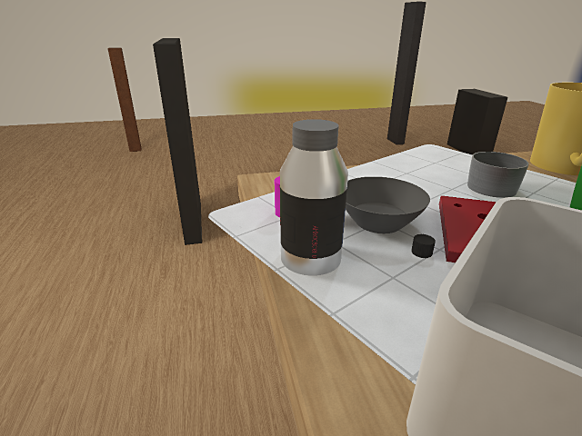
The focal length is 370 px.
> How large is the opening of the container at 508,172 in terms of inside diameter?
0.051 m
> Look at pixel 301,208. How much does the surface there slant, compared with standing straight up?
0°
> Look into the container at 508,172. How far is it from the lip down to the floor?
0.029 m
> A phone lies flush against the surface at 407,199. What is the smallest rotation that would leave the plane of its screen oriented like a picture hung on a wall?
34°
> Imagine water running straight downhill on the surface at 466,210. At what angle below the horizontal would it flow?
0°
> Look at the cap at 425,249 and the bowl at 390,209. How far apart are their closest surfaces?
0.014 m
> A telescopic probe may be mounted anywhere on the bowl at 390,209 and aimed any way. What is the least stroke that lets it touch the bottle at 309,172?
0.023 m
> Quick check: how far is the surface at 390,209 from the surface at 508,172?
0.134 m
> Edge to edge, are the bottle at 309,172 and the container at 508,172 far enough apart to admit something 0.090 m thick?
Yep
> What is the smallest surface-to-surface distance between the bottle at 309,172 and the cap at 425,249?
0.058 m
